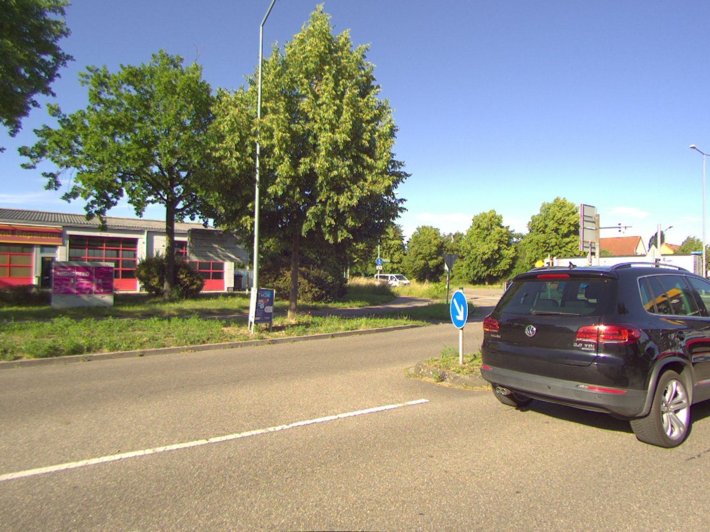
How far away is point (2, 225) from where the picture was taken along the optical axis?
24.4 metres

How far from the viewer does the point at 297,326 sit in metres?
11.9

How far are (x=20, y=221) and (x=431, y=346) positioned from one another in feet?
85.9

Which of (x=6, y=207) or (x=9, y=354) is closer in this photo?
(x=9, y=354)

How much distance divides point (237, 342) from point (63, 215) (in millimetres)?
25136

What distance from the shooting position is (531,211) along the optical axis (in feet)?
209

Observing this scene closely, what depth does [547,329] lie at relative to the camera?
14.0ft

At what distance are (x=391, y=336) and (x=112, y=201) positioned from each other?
52.7 ft

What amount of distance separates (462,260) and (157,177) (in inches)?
2301

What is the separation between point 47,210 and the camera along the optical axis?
100 feet

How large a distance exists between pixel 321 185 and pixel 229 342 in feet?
15.3

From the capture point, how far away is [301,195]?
1243 cm

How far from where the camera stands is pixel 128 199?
53.1 feet

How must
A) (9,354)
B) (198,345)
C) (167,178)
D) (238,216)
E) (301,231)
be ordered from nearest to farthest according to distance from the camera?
(9,354)
(198,345)
(238,216)
(301,231)
(167,178)

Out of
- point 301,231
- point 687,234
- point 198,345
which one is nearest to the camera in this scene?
point 198,345

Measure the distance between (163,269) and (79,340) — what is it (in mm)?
10539

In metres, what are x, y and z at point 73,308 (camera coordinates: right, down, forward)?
(-9.93, 1.44, 14.97)

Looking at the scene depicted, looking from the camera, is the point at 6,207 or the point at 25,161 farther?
the point at 6,207

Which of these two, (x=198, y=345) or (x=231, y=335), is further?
(x=231, y=335)

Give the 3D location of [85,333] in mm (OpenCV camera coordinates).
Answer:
(-6173, 1482, 9737)

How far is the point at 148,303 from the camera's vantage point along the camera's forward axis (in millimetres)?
16782

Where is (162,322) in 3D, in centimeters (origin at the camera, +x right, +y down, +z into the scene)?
(-498, 140, 1109)

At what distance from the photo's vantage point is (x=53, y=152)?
1635 centimetres
